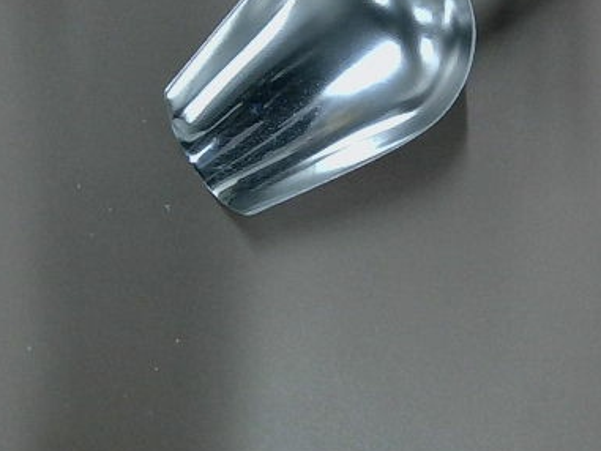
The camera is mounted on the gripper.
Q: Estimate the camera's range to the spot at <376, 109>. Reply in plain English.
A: Looking through the camera, the spot at <376, 109> is about 31.4 cm away.
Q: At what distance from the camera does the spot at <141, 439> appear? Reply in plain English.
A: The spot at <141, 439> lies at roughly 35.3 cm from the camera.
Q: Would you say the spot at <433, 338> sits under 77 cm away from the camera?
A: Yes.
